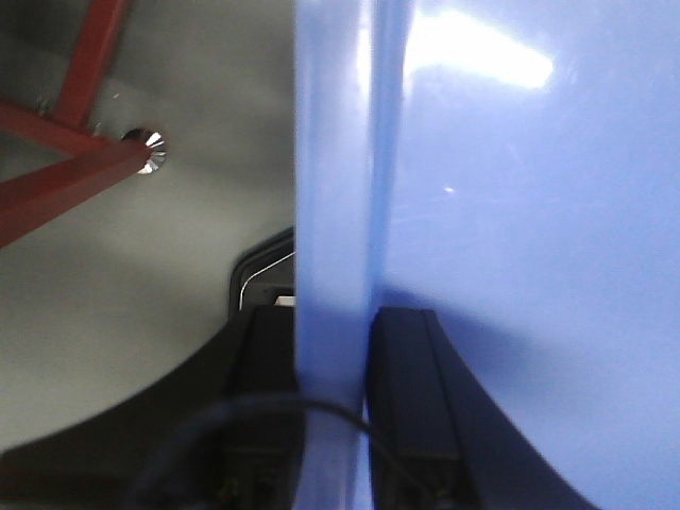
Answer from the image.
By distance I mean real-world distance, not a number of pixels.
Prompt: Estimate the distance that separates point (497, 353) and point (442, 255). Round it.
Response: roughly 3 centimetres

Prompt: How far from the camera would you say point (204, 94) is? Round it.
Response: roughly 96 centimetres

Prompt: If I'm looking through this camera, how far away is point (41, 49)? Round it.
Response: roughly 95 centimetres

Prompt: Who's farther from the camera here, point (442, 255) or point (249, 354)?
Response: point (442, 255)

